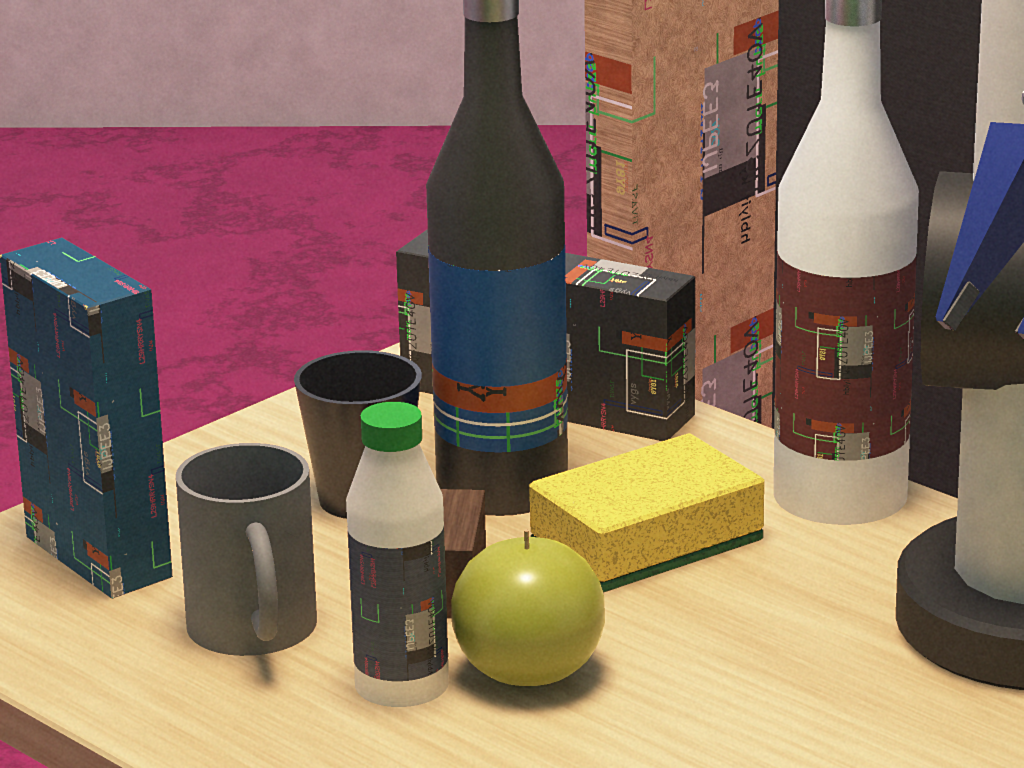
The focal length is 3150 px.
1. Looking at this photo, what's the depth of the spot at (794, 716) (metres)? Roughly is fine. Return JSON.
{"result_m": 1.6}
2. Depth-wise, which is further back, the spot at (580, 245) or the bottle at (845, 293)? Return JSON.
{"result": "spot at (580, 245)"}
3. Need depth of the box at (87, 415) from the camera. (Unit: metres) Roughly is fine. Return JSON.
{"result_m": 1.7}
